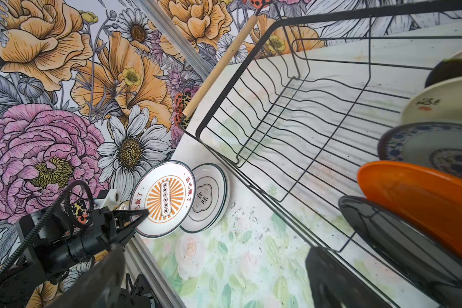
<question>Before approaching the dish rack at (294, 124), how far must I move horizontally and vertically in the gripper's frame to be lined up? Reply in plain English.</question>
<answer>In gripper coordinates, pointing the fingers straight at the dish rack at (294, 124) calls for a shift of 197 millimeters right and 64 millimeters down.</answer>
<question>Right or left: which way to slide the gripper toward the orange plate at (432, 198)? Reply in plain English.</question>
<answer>To reach the orange plate at (432, 198), the hand has to go right.</answer>
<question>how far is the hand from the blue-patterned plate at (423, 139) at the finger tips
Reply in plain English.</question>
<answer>Right now, the blue-patterned plate at (423, 139) is 289 millimeters from the gripper tips.</answer>
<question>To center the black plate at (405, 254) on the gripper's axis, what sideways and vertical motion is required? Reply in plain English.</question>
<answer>The in-plane displacement from the gripper axis to the black plate at (405, 254) amounts to 212 millimeters right and 100 millimeters down.</answer>
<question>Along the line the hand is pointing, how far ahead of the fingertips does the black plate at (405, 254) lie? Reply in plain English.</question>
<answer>The approach-axis offset between the TCP and the black plate at (405, 254) is 73 millimeters.</answer>
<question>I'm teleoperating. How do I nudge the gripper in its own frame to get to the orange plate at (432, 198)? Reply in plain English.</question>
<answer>In the gripper's frame, the offset from the fingertips to the orange plate at (432, 198) is 240 millimeters right, 47 millimeters down and 97 millimeters forward.</answer>
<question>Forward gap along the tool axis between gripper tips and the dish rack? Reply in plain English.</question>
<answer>To be level with the dish rack, the gripper must still advance 372 millimeters.</answer>
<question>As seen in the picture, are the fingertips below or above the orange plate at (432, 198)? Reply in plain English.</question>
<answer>In the picture, the fingertips are below the orange plate at (432, 198).</answer>
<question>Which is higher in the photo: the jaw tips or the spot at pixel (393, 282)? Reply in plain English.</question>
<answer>In the photo, the jaw tips appear higher than the spot at pixel (393, 282).</answer>
